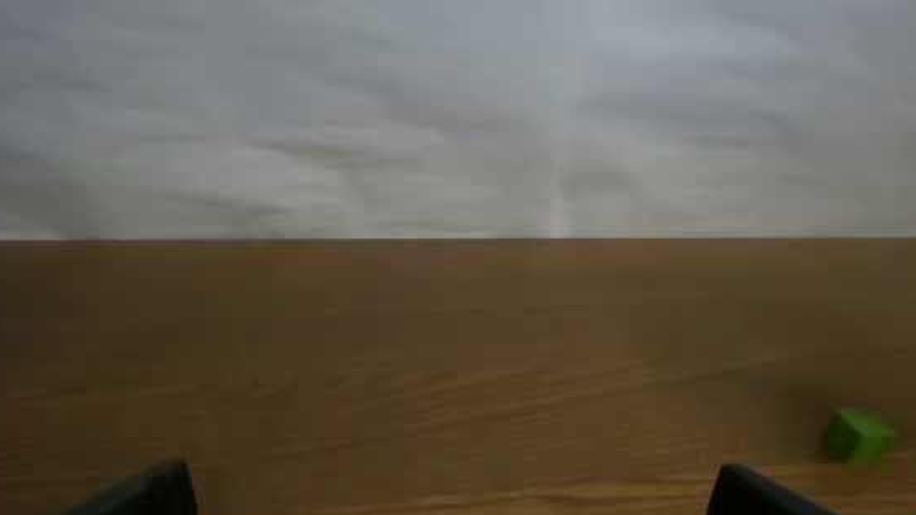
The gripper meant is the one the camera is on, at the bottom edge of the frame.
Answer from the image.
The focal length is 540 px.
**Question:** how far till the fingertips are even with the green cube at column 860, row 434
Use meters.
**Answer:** 0.224 m

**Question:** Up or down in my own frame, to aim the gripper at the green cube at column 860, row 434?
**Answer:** down

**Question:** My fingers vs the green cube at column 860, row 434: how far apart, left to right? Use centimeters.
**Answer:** right 26.4 cm

